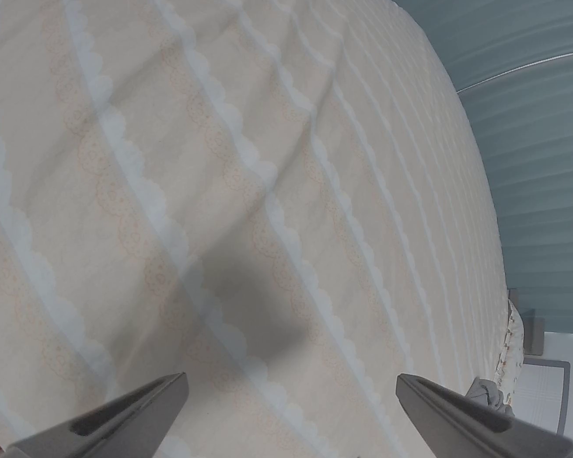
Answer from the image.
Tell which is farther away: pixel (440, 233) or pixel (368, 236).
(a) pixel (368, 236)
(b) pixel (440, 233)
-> b
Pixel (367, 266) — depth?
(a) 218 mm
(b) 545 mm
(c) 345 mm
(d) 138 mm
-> a
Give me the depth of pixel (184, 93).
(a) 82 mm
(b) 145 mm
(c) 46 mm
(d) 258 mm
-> b
